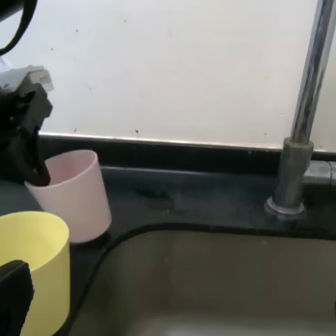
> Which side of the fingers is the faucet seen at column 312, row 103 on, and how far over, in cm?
14.4 centimeters right, roughly.
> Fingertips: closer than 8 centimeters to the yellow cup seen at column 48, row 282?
no
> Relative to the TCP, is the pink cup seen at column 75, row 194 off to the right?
no
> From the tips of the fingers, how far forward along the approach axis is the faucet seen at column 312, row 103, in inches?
Roughly 11.7 inches ahead of the tips.
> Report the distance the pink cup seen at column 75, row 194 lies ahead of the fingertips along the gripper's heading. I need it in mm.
191 millimeters more.
